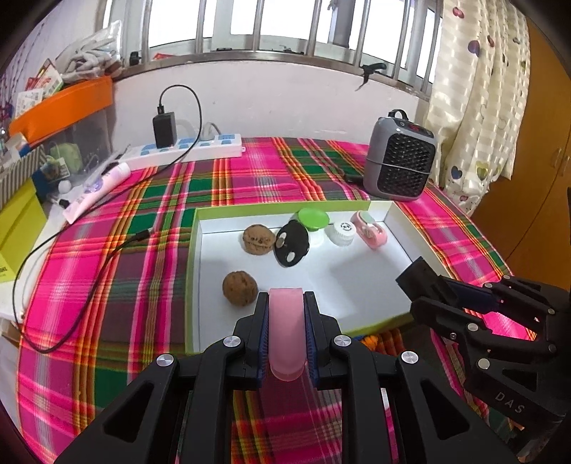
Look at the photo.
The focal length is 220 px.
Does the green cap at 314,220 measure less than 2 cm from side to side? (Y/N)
N
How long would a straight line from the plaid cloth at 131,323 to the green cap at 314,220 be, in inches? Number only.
7.9
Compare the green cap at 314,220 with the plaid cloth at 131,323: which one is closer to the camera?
plaid cloth
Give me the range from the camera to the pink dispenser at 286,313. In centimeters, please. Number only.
10.3
